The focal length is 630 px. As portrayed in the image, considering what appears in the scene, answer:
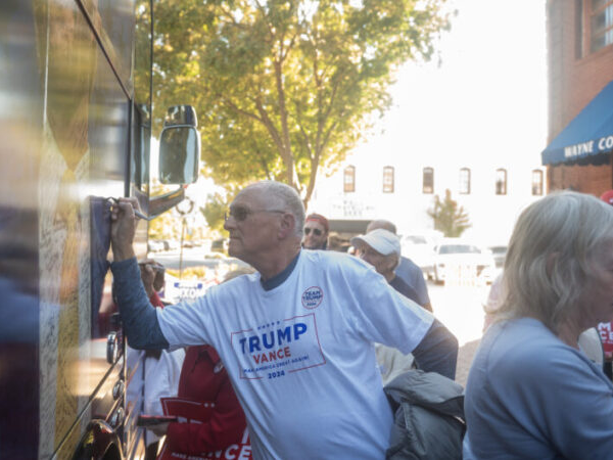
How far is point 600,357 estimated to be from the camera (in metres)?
4.14

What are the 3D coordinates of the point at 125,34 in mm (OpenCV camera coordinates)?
(-782, -844, 2662)

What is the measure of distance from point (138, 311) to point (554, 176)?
14313mm

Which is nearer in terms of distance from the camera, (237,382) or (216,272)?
(237,382)

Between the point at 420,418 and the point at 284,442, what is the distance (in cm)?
52

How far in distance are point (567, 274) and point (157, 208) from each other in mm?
2977

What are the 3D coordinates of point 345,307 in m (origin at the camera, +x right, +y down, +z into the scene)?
(0.16, 0.31, 2.56)

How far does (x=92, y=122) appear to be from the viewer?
6.57 ft

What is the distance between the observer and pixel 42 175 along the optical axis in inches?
54.8

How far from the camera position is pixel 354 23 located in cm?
1328

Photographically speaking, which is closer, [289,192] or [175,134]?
[289,192]

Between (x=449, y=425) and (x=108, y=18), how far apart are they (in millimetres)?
1940

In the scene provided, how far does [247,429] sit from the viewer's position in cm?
302

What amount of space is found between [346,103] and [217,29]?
3.36 meters

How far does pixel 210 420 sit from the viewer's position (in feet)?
9.74

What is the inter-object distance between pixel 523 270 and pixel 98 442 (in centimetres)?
149

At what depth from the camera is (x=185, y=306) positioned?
2.79m

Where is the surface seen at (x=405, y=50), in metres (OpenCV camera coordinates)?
(2.06, -3.78, 13.49)

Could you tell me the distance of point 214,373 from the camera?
3.03 meters

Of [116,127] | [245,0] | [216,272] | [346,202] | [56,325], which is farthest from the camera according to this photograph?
[346,202]

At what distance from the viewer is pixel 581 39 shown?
47.2 feet

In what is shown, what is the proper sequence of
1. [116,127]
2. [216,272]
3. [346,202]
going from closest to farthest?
[116,127] → [216,272] → [346,202]

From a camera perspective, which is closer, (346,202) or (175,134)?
(175,134)
